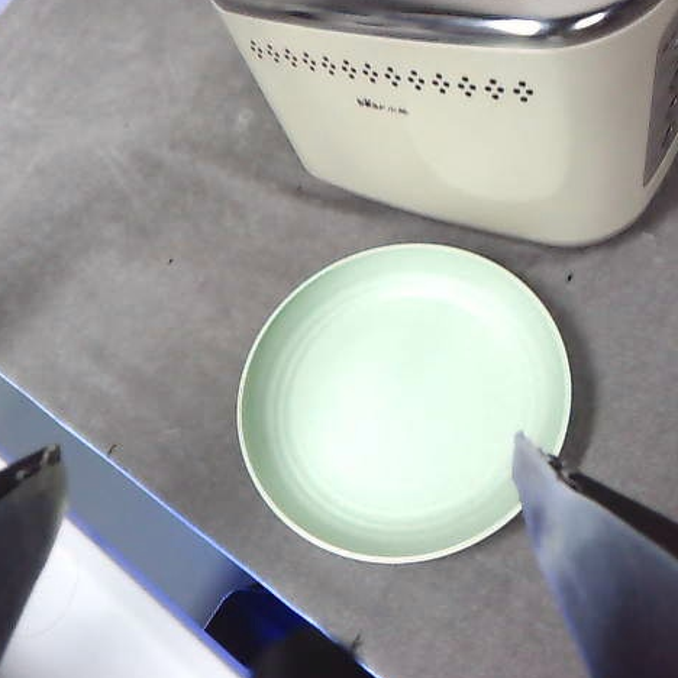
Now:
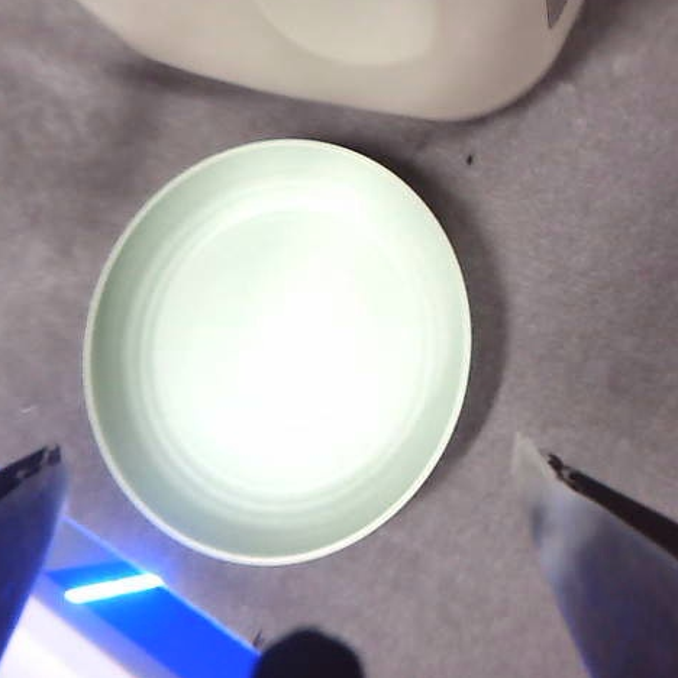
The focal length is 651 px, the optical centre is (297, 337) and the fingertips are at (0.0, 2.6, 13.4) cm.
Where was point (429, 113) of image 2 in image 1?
[542, 238]
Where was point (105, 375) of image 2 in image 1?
[252, 406]
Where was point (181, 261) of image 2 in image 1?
[325, 327]
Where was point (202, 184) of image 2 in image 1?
[351, 271]
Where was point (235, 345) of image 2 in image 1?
[363, 394]
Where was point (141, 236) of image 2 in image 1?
[295, 304]
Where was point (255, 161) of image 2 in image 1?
[399, 258]
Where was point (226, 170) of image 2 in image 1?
[374, 262]
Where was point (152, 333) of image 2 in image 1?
[293, 378]
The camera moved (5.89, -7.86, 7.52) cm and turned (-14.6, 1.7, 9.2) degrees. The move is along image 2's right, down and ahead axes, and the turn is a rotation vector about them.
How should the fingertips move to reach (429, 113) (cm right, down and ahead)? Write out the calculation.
In image 1: (542, 238)
Lens distortion: small
Without the rotation = (542, 238) rotated by (14.6, -1.7, -9.2) degrees = (505, 19)
Disparity in y = 19 − 113 = -94 px
Pixels from centre = 19 − 337 = -318 px
Depth = (focal length × move down − pixels from centre × move ahead) ÷ disparity = (651 × (-7.86) − (-318) × 7.52) ÷ (-94) = (-5116.86 − (-2391.36)) ÷ (-94) = -2725.5 ÷ (-94) = 29.0 cm
Right of the camera = (x − centre x) × depth ÷ focal length = (429 − 297) × 29.0 ÷ 651 = 5.9 cm
Down from the camera = (y − centre y) × depth ÷ focal length = (113 − 337) × 29.0 ÷ 651 = -10.0 cm
From the fingertips = (right, down, depth) − fingertips = (5.9, -10.0, 29.0) − (0.0, 2.6, 13.4) = (5.9, -12.6, 15.6) cm
Between the fingers? no
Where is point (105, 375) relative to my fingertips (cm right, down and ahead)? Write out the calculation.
In image 1: (252, 406)
Lens distortion: small
Without the rotation = (252, 406) rotated by (14.6, -1.7, -9.2) degrees = (231, 248)
Disparity in y = 248 − 375 = -127 px
Pixels from centre = 248 − 337 = -89 px
Depth = (focal length × move down − pixels from centre × move ahead) ÷ disparity = (651 × (-7.86) − (-89) × 7.52) ÷ (-127) = (-5116.86 − (-669.28)) ÷ (-127) = -4447.58 ÷ (-127) = 35.0 cm
Right of the camera = (x − centre x) × depth ÷ focal length = (105 − 297) × 35.0 ÷ 651 = -10.3 cm
Down from the camera = (y − centre y) × depth ÷ focal length = (375 − 337) × 35.0 ÷ 651 = 2.0 cm
From the fingertips = (right, down, depth) − fingertips = (-10.3, 2.0, 35.0) − (0.0, 2.6, 13.4) = (-10.3, -0.6, 21.6) cm
Between the fingers? no
